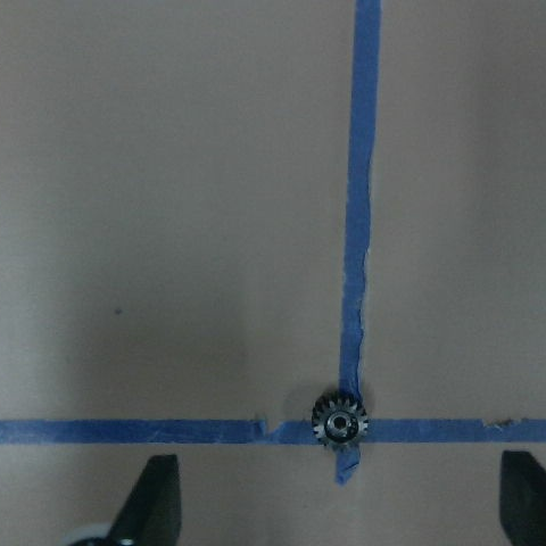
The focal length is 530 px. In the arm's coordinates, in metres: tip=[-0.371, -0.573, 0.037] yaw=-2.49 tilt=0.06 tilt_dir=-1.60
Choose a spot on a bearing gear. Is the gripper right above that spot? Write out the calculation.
Bearing gear: pixel (339, 414)
Spot straight below the gripper: (324, 414)
Offset right in the picture ≈ 0.006 m
Offset up in the picture ≈ 0.000 m
Picture right, in the arm's axes = (cos(yaw), sin(yaw)) = (cos(-2.49), sin(-2.49)) = (-0.795, -0.606)
Picture up, in the arm's axes = (-sin(yaw), cos(yaw)) = (0.606, -0.795)
Move = offset right × picture right + offset up × picture up = 0.006 × (-0.795, -0.606) + 0.000 × (0.606, -0.795) = (-0.005, -0.004) m
Goal = tip + move = (-0.371, -0.573) + (-0.005, -0.004) = (-0.376, -0.577) m
Distance to move = √((-0.005)² + (-0.004)²) = 0.006 m
Lined up (within 0.02 m)? 0.006 < 0.02, so yes
